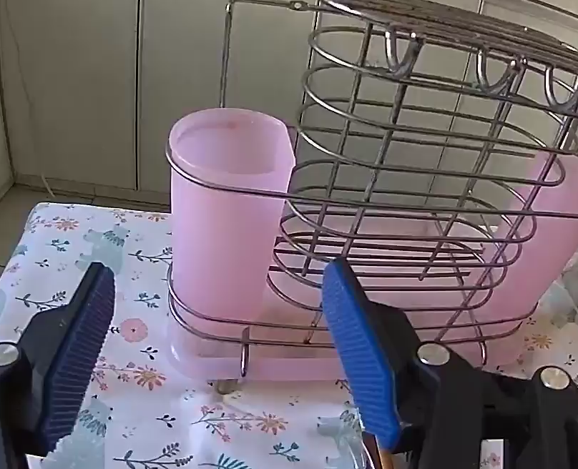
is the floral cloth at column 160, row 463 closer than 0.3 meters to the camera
Yes.

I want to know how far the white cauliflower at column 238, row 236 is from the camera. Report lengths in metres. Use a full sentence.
No white cauliflower in view, so I can't say.

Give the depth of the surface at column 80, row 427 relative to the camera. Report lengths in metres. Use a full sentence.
Measured from the camera, the surface at column 80, row 427 is 0.233 meters away.

